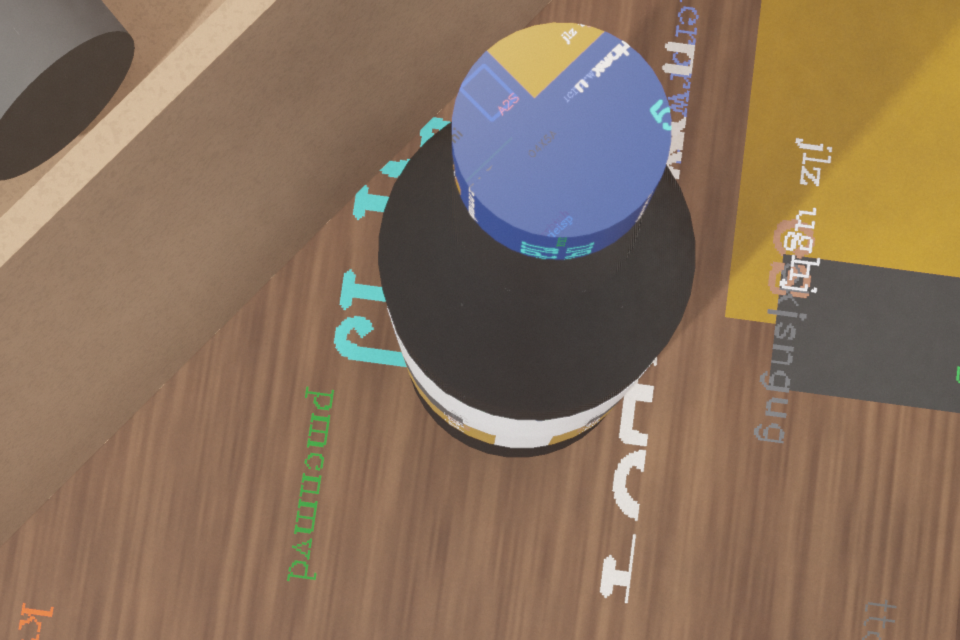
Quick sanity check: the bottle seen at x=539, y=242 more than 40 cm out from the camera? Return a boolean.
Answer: false
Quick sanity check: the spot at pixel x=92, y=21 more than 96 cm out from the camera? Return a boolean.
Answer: false
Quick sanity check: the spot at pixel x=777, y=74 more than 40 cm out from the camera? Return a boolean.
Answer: true
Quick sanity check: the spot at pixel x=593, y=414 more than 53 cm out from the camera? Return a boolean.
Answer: false
